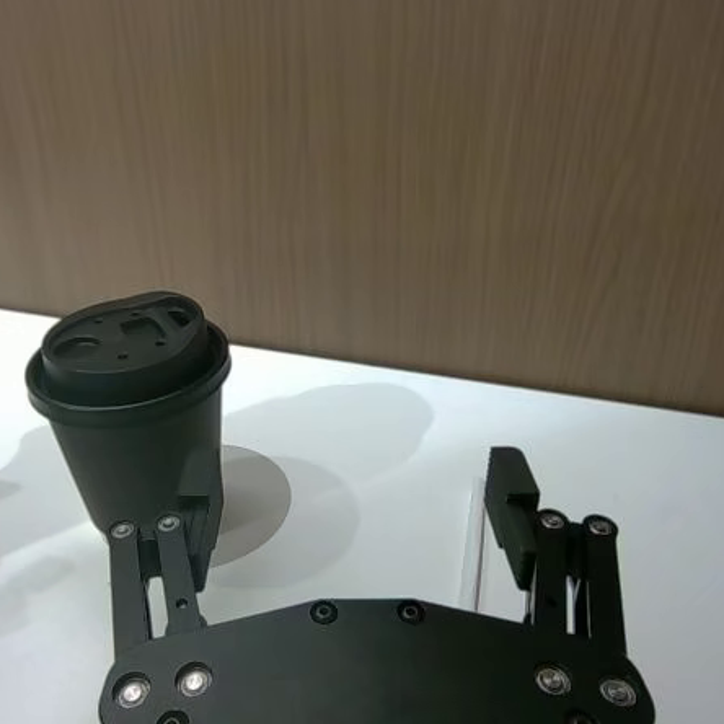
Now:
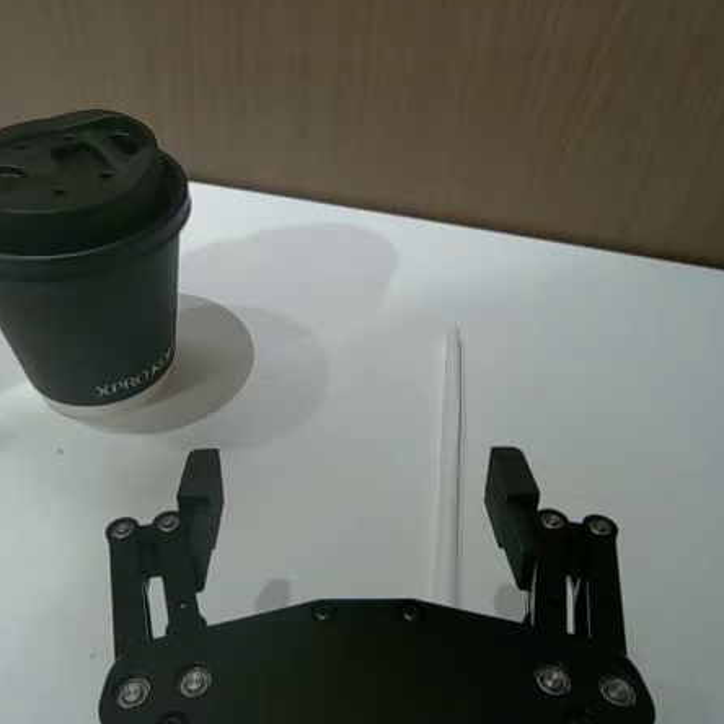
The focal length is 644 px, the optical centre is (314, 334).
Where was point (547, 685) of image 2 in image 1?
on the gripper
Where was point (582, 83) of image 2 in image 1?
[589, 255]
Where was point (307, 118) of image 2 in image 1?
[349, 292]
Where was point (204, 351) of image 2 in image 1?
[249, 496]
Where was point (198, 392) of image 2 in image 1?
[237, 533]
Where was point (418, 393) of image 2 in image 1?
[443, 539]
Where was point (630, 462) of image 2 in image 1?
[657, 613]
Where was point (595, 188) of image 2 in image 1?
[617, 346]
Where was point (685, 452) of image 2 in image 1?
[718, 605]
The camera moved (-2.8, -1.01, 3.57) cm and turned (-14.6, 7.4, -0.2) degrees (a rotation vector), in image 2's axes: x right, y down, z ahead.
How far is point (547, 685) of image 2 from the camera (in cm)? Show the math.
Same point in image 1: it moves with the camera, so can't triangulate
Estimated depth ≈ 10.2 cm
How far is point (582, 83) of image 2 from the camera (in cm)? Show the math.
Same point in image 1: (589, 255)
Lens distortion: small
Corrected for the turn = (589, 255) rotated by (14.6, -7.4, 0.2) degrees = (510, 88)
Parallax in x = 510 − 582 = -72 px
Pixels from centre = 510 − 314 = 196 px
Depth = (focal length × move right − pixels from centre × move ahead) / parallax = (644 × (-2.8) − 196 × 3.57) / (-72) = (-1803.2 − 699.72) / (-72) = -2502.92 / (-72) = 34.8 cm
